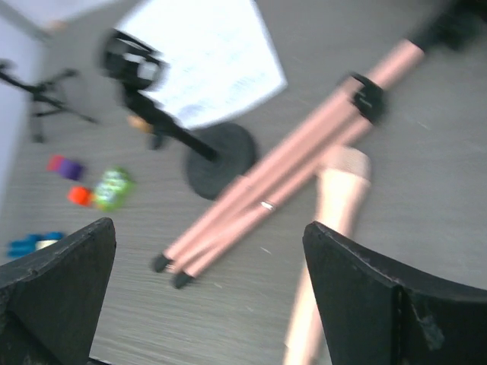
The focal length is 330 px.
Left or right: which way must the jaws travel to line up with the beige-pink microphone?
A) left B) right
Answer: B)
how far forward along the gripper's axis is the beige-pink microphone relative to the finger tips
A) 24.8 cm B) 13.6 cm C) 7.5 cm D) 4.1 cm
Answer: B)
